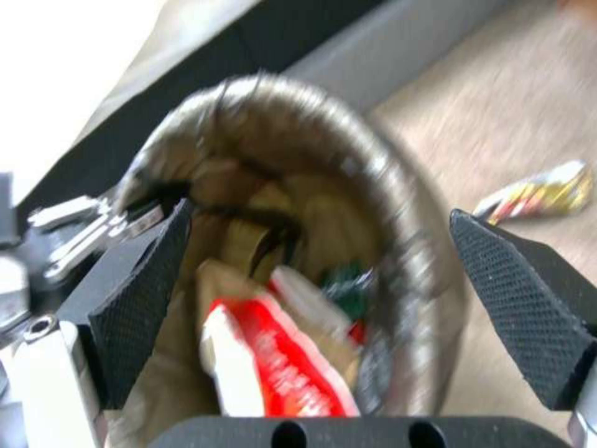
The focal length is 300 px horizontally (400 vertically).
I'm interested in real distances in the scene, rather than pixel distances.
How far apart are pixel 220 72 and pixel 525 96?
0.646 meters

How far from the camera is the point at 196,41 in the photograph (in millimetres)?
557

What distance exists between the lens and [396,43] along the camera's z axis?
69.7 centimetres

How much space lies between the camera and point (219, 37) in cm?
59.5

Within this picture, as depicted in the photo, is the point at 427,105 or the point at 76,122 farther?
the point at 427,105

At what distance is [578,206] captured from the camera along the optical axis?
1.595 ft

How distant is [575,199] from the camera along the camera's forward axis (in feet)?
1.583

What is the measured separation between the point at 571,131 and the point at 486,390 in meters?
0.408

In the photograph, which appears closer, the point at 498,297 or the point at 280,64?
the point at 498,297

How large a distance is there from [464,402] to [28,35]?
0.813 meters

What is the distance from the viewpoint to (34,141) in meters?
0.573

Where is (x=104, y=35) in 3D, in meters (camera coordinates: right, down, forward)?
(-0.316, -0.238, 0.488)

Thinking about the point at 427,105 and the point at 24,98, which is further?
the point at 427,105

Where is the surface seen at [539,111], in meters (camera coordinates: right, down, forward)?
(0.485, -0.181, 0.604)

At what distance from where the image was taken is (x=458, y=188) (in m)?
0.608

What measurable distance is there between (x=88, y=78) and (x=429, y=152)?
0.675 meters

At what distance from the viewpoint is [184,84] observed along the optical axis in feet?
2.086

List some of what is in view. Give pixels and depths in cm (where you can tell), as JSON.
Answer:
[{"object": "yellow wrapper", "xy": [541, 190], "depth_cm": 50.4}, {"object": "crumpled red-and-white carton", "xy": [280, 367]}]
